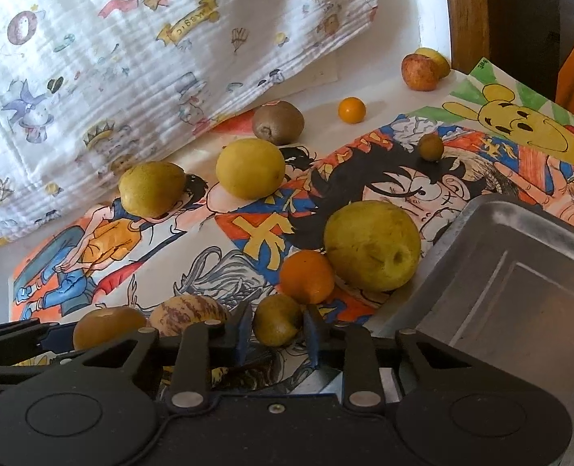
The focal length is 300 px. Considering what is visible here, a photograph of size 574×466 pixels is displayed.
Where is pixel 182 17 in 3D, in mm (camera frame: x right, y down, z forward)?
(-98, -209, 226)

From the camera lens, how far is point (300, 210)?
0.805 feet

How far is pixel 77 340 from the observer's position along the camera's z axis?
0.444 feet

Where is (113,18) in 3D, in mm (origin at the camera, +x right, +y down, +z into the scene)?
(-157, -200, 192)

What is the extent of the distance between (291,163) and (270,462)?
11.25 inches

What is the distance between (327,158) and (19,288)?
1.202 feet

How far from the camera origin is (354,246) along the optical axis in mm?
151

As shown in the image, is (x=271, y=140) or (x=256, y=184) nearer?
(x=256, y=184)

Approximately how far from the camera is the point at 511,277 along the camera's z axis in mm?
157

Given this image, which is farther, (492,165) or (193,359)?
(492,165)

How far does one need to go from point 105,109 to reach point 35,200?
0.12 meters

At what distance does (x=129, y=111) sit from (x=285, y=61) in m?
0.19

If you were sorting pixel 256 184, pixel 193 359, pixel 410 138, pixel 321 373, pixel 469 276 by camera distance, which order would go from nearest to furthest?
pixel 193 359 < pixel 321 373 < pixel 469 276 < pixel 256 184 < pixel 410 138

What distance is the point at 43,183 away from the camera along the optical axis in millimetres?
233

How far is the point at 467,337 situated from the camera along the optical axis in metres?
0.14

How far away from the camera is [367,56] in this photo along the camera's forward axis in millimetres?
411

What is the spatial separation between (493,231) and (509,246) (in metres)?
0.02

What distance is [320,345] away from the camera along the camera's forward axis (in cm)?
9.5

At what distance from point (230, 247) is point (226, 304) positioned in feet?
0.16

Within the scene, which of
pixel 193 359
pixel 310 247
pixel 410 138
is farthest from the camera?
pixel 410 138

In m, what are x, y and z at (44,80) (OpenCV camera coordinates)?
(-0.223, -0.145, 0.187)

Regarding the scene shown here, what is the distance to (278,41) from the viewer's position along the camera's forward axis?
31.1 cm

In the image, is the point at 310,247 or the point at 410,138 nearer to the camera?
the point at 310,247
